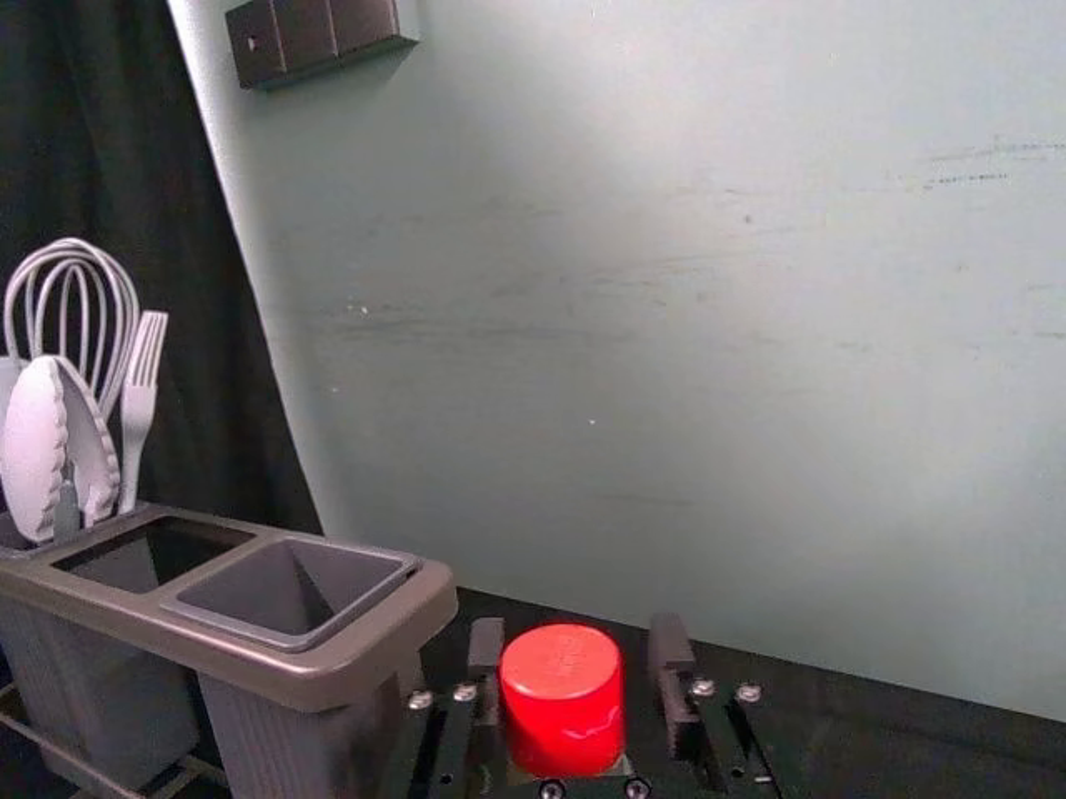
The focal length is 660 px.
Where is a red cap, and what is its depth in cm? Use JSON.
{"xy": [560, 669], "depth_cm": 14.2}
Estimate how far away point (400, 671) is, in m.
0.180
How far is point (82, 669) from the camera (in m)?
0.261
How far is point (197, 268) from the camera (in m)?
0.864
